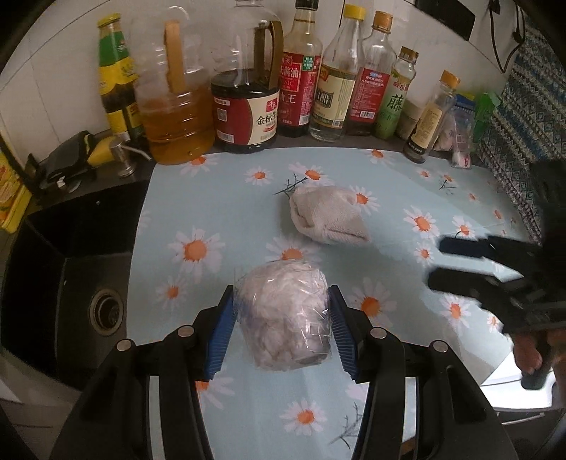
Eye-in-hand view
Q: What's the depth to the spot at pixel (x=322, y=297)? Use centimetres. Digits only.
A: 10.6
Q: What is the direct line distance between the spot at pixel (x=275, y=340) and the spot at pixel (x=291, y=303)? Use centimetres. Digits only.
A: 2.0
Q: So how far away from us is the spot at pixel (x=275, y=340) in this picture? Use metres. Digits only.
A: 0.095
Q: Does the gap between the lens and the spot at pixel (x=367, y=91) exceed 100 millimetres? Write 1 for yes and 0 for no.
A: 1
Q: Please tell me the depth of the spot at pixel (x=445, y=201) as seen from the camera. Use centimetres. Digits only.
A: 30.8
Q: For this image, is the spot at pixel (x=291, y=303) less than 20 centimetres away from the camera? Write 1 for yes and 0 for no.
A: 1
